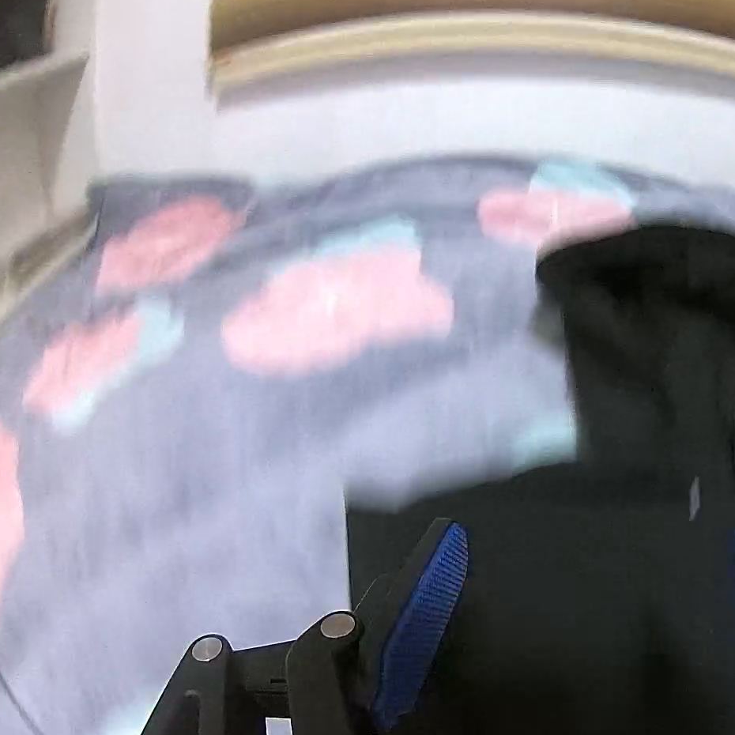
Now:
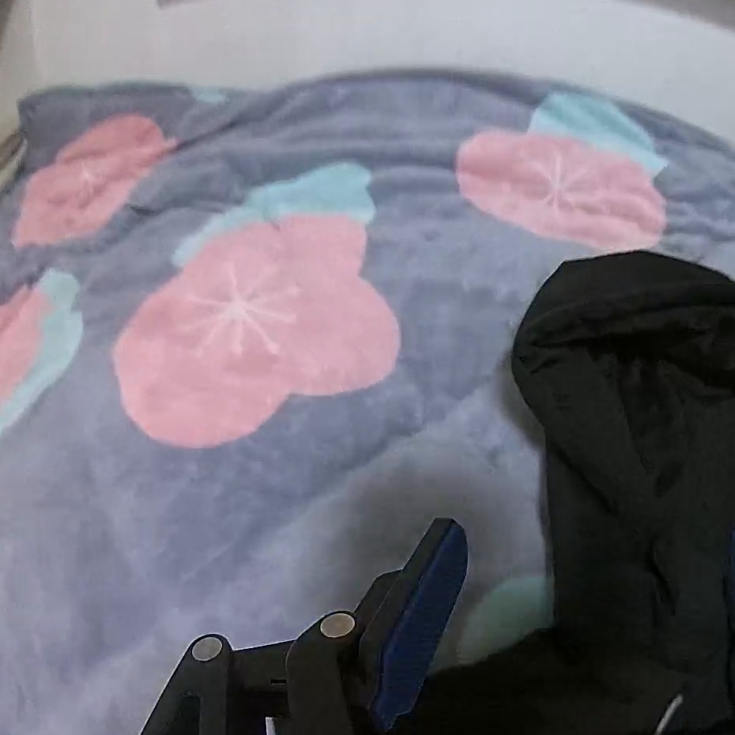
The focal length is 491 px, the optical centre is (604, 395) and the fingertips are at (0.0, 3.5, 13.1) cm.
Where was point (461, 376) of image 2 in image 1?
[501, 323]
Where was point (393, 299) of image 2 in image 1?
[445, 286]
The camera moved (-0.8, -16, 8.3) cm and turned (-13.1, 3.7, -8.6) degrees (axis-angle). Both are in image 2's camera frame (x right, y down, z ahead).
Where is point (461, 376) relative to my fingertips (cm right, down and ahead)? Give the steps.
Match in image 1: (501, 323)
Lens distortion: small
Without the rotation = (501, 323) rotated by (13.1, -3.7, 8.6) degrees = (481, 182)
Parallax in y = 182 - 376 = -194 px
Pixels from centre = 182 - 395 = -213 px
Depth = (focal length * move down - pixels from centre * move ahead) / parallax = (491 * (-16) - (-213) * 8.3) / (-194) = (-7856 - (-1767.9)) / (-194) = -6088.1 / (-194) = 31.4 cm
Right of the camera ≈ -9.4 cm
Down from the camera ≈ -1.2 cm
From the fingertips = (right, down, depth) - fingertips = (-9.4, -1.2, 31.4) - (0.0, 3.5, 13.1) = (-9.4, -4.7, 18.3) cm
Between the fingers? no
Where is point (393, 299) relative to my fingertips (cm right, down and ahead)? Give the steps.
Match in image 1: (445, 286)
Lens distortion: significant, but it mostly cancels in the depth
Without the rotation = (445, 286) rotated by (13.1, -3.7, 8.6) degrees = (422, 127)
Parallax in y = 127 - 299 = -172 px
Pixels from centre = 127 - 395 = -268 px
Depth = (focal length * move down - pixels from centre * move ahead) / parallax = (491 * (-16) - (-268) * 8.3) / (-172) = (-7856 - (-2224.4)) / (-172) = -5631.6 / (-172) = 32.7 cm
Right of the camera ≈ -15.3 cm
Down from the camera ≈ -6.9 cm
From the fingertips = (right, down, depth) - fingertips = (-15.3, -6.9, 32.7) - (0.0, 3.5, 13.1) = (-15.3, -10.4, 19.6) cm
Between the fingers? no
